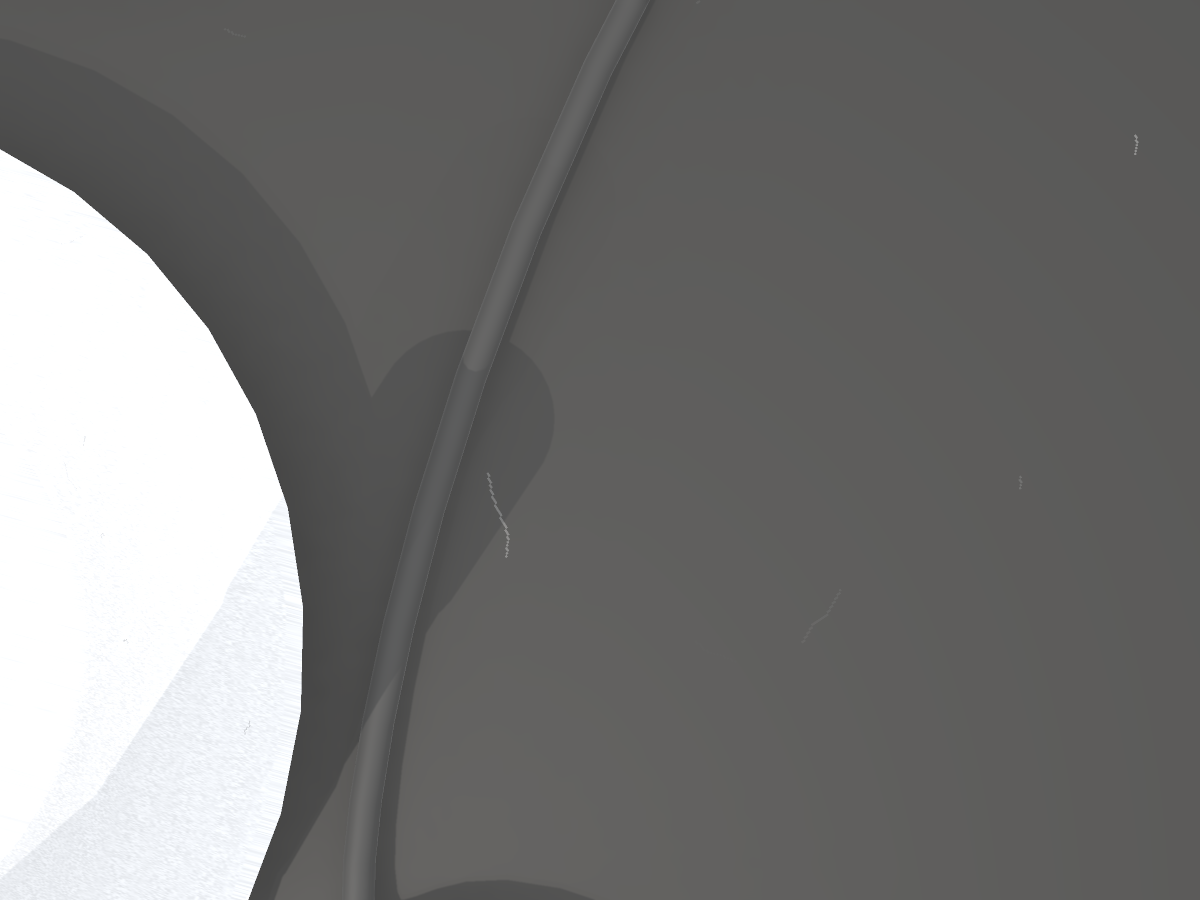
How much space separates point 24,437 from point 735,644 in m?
0.15

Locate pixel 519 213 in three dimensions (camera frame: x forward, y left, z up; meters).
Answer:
(0.243, 0.017, 0.049)

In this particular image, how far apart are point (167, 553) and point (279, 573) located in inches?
0.98

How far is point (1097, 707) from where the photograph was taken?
24.0 centimetres

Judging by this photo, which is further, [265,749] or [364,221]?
[364,221]

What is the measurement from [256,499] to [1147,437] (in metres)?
0.18

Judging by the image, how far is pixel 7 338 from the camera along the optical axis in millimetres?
237

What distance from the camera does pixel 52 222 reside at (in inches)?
9.15

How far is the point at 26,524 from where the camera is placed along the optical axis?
23.9cm

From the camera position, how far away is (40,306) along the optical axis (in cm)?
23.5

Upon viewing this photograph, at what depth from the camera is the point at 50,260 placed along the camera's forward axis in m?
0.23

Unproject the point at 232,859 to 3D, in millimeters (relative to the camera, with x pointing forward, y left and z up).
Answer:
(221, 70, -78)

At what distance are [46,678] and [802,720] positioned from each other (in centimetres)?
15.4

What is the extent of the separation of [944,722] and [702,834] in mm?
55

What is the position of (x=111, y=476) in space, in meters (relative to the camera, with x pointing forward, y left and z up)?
(0.235, 0.098, -0.005)

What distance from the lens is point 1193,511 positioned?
24.4 cm

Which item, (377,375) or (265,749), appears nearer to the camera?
(265,749)

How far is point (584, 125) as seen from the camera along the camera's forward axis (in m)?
0.24

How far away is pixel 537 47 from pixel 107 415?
118mm

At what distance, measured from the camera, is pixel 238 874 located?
22.1 cm
